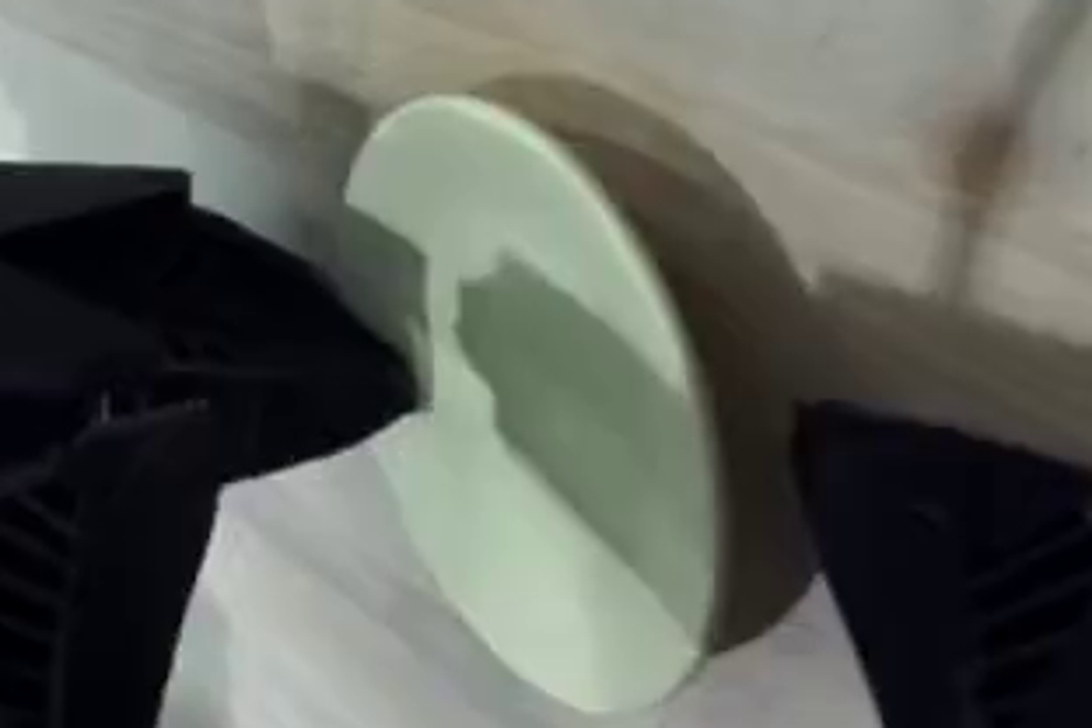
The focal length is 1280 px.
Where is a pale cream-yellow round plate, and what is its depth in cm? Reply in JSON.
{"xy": [547, 463], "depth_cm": 23.4}
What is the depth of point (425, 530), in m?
0.277
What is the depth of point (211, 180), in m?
0.305
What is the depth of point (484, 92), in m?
0.234
